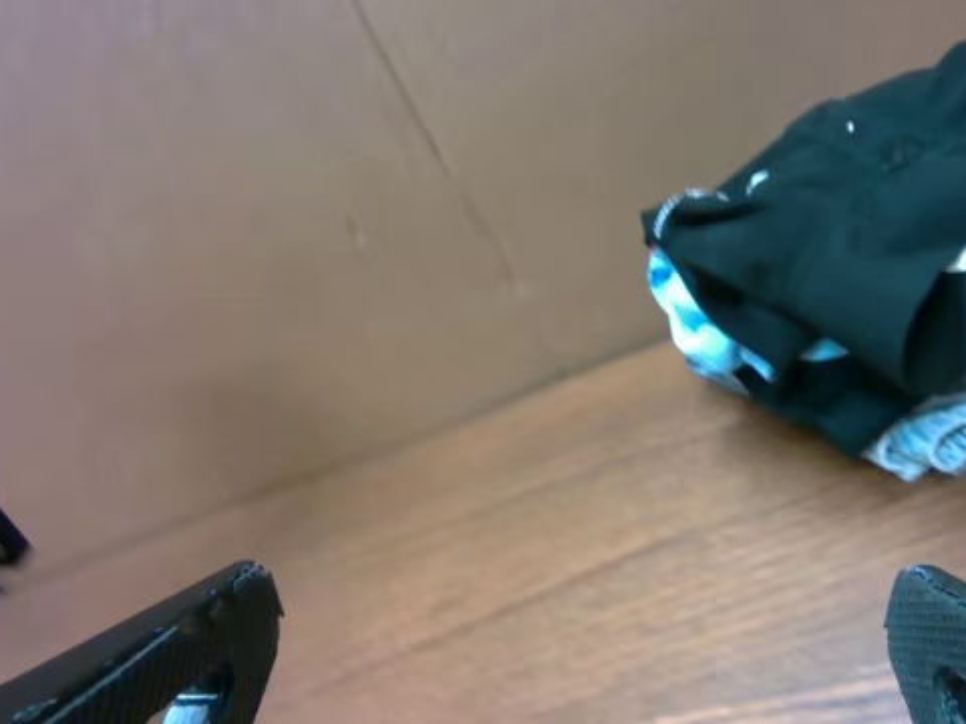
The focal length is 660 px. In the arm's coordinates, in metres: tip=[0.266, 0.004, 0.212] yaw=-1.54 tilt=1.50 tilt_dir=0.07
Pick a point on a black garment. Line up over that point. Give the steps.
Black garment: at (924, 161)
Going straight down, the gripper lands: below the image
Gap right in the image ≈ 0.157 m
Gap up in the image ≈ 0.270 m
Image right, in the arm's axes = (cos(yaw), sin(yaw)) = (cos(-1.54), sin(-1.54)) = (0.031, -1.000)
Image up, in the arm's axes = (-sin(yaw), cos(yaw)) = (1.000, 0.031)
Move = gap right × image right + gap up × image up = 0.157 × (0.031, -1.000) + 0.270 × (1.000, 0.031) = (0.275, -0.149) m
New position = tip + move = (0.266, 0.004) + (0.275, -0.149) = (0.541, -0.145) m
Distance to move = √(0.275² + (-0.149)²) = 0.313 m
Already lined up (within 0.02 m)? 0.313 ≥ 0.02, so no
